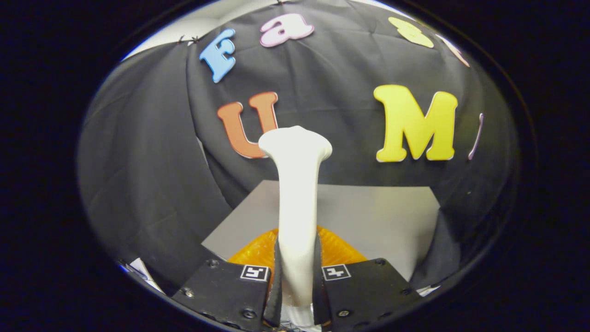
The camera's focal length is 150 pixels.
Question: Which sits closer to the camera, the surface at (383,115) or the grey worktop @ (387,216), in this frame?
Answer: grey worktop @ (387,216)

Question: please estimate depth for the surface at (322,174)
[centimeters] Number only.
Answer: 58.9

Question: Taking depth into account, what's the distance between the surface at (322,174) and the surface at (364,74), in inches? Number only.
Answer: 18.1

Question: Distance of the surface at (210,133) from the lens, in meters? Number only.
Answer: 0.575

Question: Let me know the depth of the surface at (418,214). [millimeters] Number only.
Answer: 243

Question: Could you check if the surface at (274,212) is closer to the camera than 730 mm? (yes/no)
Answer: Yes

